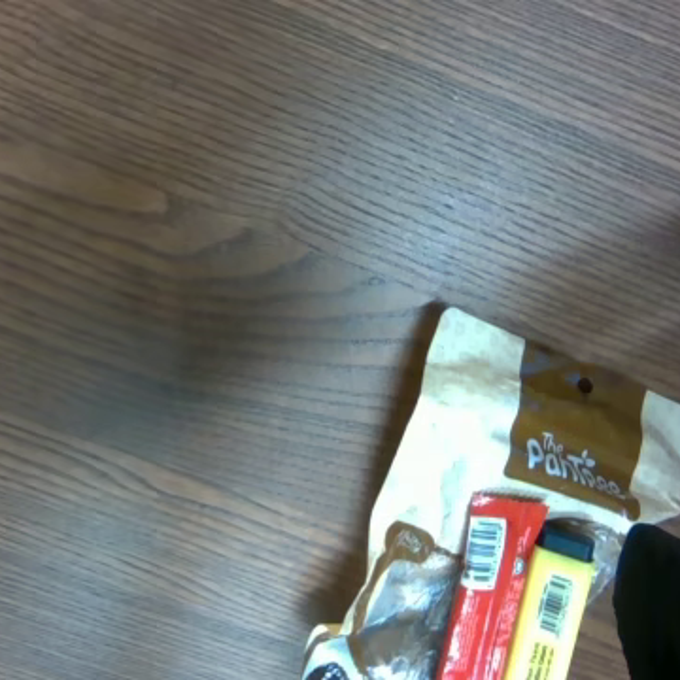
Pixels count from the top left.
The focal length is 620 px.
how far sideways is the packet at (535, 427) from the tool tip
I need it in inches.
4.3 right
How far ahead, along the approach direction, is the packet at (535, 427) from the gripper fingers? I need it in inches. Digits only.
5.9
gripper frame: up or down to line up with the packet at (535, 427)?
down
